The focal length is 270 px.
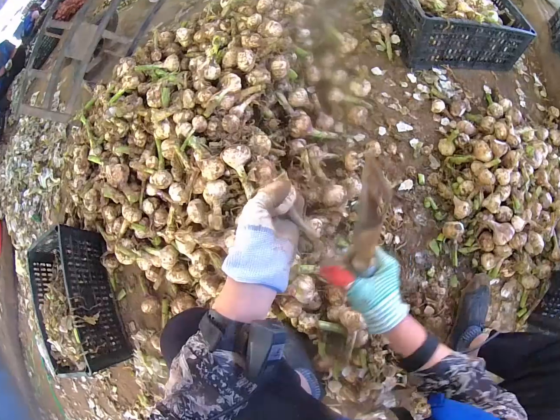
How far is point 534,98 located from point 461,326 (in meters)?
0.88

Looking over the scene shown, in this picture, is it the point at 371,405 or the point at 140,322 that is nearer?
the point at 371,405

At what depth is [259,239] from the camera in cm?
27.5

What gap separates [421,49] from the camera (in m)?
0.59

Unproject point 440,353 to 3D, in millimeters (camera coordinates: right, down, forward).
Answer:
(187, 180, 249)

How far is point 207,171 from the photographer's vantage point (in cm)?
54.9

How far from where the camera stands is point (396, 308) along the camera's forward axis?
0.28m

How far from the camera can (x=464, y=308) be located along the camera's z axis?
1.621 ft

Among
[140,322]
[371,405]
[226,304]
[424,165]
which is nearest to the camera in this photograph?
[226,304]

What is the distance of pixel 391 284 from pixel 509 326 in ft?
1.91

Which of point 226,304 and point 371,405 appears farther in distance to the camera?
point 371,405

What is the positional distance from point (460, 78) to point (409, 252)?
0.60 meters

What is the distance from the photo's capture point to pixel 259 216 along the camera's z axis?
28.0cm

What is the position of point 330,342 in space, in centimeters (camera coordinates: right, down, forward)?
(10.0, 29.4, 53.4)

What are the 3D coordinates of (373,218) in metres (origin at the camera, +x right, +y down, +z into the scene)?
(0.222, 0.020, 0.610)

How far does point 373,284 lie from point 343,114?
0.51 m

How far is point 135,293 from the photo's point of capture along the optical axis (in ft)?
2.38

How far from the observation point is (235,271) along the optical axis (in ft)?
0.88

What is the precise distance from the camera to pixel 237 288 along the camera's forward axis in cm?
26.9

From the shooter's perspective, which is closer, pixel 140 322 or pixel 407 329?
pixel 407 329

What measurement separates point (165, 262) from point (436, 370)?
0.60 meters

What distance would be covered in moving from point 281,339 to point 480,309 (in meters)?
0.55

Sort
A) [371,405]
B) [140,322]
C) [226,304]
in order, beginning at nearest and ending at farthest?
[226,304] < [371,405] < [140,322]
